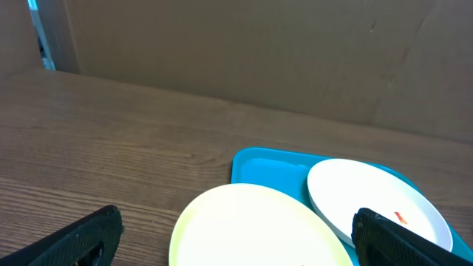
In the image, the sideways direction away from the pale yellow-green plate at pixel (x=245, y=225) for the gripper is left.
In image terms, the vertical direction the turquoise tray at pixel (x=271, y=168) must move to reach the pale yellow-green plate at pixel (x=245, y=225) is down.
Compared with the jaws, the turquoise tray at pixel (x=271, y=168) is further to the right in the image.
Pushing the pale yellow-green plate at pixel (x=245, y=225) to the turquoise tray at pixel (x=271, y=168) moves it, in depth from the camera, farther
